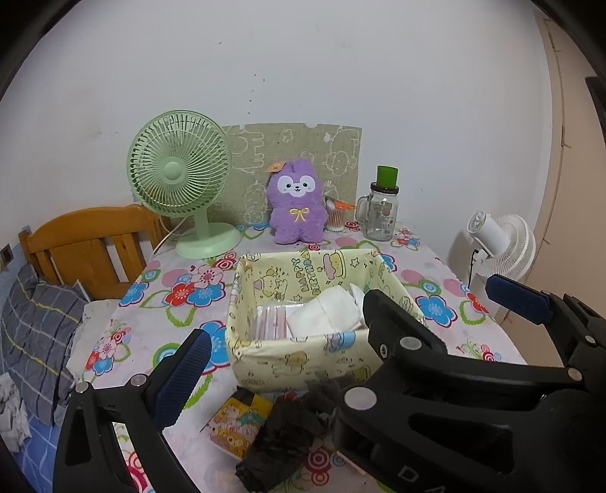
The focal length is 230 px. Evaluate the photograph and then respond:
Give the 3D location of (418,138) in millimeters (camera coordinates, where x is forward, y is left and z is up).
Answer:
(571, -342, 384)

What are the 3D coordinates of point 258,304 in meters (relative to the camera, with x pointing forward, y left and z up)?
(0.342, 0.071, -0.059)

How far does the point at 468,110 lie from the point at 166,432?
1.06 metres

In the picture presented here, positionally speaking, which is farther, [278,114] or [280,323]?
[278,114]

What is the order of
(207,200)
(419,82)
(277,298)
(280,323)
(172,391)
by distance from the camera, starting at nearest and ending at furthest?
(172,391), (280,323), (277,298), (207,200), (419,82)

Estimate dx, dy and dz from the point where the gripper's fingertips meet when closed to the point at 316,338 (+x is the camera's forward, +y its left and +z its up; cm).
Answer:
(5.9, -1.0, -2.7)

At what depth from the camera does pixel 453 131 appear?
1.835 feet

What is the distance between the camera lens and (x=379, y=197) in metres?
0.52

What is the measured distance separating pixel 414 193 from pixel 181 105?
73.7 centimetres

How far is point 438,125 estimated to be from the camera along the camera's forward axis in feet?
1.80

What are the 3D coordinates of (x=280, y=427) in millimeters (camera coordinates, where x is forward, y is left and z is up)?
(172, 22, -145)

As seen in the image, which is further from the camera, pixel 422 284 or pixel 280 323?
pixel 422 284

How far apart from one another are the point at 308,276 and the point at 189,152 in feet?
0.97

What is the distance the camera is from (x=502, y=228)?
597 mm

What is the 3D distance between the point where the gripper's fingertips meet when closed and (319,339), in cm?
6.6

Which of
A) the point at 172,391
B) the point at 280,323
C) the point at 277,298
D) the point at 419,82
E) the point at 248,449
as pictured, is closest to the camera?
the point at 172,391

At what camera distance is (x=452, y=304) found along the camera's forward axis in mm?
367

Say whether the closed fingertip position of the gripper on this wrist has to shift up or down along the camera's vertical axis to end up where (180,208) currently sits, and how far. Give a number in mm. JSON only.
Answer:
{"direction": "up", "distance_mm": 145}

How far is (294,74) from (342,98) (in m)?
0.14

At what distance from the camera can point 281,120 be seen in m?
0.52

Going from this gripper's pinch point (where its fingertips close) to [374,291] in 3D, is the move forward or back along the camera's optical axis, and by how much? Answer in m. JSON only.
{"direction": "back", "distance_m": 0.027}

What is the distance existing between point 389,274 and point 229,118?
21.19 inches

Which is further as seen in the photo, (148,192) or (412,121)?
(412,121)

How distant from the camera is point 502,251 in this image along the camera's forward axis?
1.908 ft

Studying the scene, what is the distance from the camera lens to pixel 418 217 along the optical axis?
0.71 m

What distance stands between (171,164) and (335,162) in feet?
1.40

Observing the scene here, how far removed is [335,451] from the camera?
17.8cm
